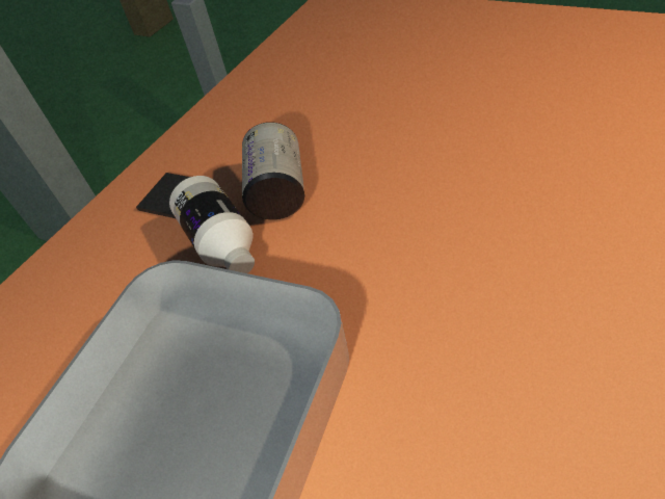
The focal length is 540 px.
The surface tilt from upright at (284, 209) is 0°.
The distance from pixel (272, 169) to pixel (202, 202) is 8.8 cm.
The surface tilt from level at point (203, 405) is 0°.
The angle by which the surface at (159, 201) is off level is 0°.
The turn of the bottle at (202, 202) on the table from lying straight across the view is 58°.
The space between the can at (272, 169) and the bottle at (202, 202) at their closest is 1.1 cm.
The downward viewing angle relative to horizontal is 47°.
